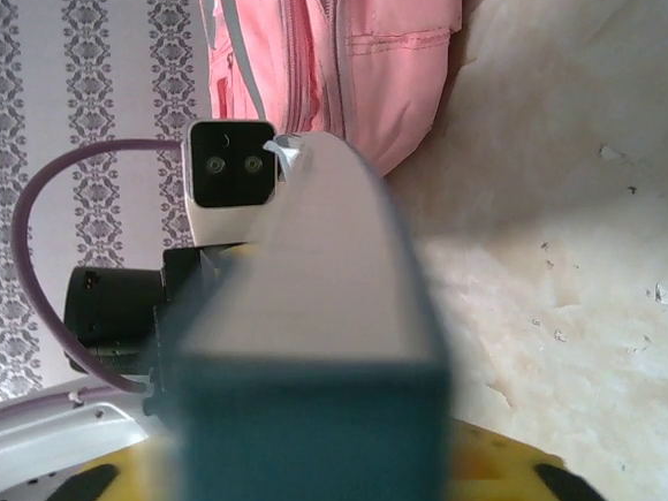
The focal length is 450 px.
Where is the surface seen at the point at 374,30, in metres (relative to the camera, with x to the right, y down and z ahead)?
(0.021, -0.112, 0.229)

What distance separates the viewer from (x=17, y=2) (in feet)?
2.33

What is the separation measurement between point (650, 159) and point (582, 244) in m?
0.04

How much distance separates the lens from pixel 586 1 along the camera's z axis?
172mm

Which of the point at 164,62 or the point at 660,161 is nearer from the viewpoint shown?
the point at 660,161

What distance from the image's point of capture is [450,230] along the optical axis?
287mm

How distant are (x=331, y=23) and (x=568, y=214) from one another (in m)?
0.15

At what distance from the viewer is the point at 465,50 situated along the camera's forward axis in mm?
253

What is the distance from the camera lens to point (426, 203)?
31.6cm

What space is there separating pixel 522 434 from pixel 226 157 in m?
0.20

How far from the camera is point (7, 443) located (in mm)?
321

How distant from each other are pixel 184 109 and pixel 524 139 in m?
0.69

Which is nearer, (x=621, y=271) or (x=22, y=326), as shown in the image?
(x=621, y=271)

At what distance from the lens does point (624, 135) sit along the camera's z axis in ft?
0.53

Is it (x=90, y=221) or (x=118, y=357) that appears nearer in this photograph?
(x=118, y=357)

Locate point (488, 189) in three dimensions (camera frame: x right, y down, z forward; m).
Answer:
(0.083, -0.033, 0.244)

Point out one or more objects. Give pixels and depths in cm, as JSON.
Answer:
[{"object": "pink bag", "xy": [335, 44], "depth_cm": 23.8}]

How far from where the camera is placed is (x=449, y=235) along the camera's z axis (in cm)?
28.9
